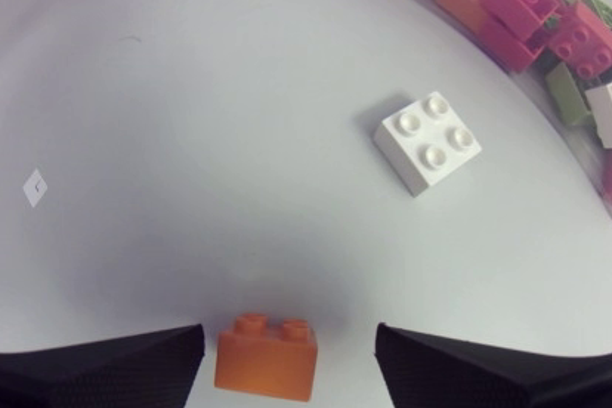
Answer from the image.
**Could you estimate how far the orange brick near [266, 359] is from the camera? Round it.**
10 cm

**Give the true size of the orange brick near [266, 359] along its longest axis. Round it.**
3 cm

